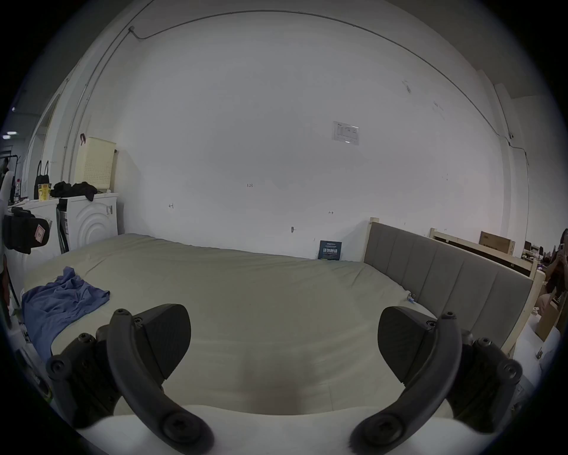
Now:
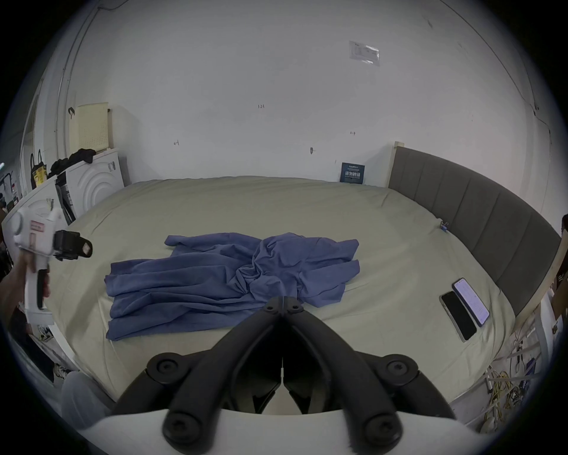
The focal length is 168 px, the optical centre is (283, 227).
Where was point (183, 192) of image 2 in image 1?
[173, 259]
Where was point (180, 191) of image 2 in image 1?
[170, 257]
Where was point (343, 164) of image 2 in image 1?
[322, 242]
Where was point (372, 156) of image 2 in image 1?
[349, 233]
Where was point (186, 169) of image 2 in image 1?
[177, 232]
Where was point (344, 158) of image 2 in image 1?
[322, 237]
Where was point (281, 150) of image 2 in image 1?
[264, 228]
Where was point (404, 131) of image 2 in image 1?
[378, 207]
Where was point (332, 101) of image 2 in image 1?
[313, 184]
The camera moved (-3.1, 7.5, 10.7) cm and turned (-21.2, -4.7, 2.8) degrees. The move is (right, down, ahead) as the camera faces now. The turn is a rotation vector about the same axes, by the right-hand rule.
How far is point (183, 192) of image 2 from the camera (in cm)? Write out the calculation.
Same point in image 1: (173, 259)
Lens distortion: too large to triangulate
Depth by eye ≈ 76.5 cm
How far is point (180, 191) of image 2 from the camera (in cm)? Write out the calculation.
Same point in image 1: (170, 257)
Lens distortion: too large to triangulate
Depth by eye ≈ 77.9 cm
